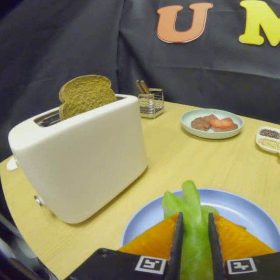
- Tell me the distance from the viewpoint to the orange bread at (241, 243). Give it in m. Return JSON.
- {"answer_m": 0.072}
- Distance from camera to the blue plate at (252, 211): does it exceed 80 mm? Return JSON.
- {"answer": true}
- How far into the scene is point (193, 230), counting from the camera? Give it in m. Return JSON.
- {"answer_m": 0.119}
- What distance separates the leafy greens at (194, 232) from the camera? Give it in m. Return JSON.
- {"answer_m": 0.116}
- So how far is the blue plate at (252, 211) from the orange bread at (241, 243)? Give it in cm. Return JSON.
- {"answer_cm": 14.8}
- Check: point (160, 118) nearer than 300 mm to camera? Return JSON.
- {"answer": false}
